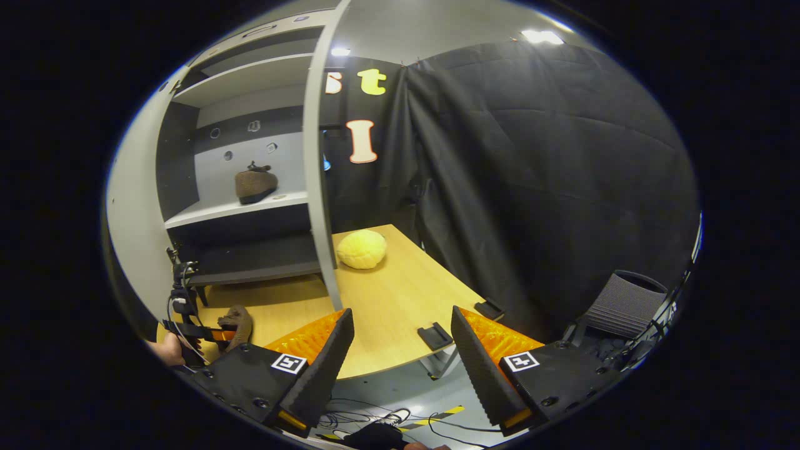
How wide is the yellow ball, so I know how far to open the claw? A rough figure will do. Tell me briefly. The yellow ball: about 17 cm.
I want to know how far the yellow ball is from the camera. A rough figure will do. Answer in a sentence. The camera is 69 cm from the yellow ball.
